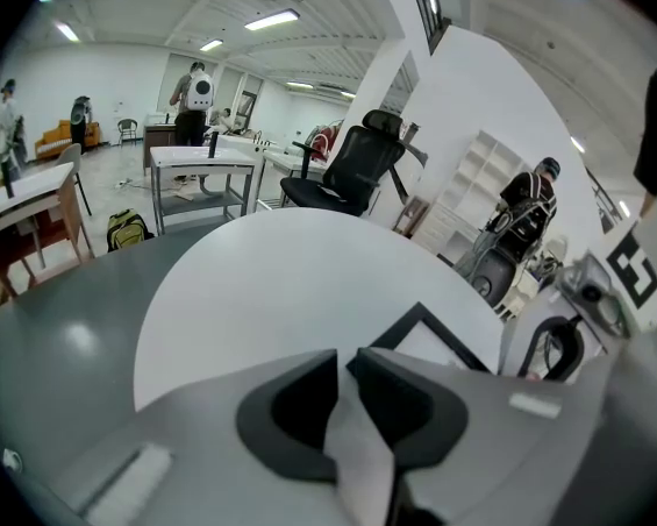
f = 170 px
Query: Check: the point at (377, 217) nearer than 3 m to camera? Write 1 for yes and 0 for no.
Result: 1
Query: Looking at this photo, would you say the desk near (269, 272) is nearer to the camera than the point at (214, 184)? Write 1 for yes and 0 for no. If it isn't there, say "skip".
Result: 1
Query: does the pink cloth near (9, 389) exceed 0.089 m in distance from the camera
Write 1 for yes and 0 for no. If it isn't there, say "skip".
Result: skip
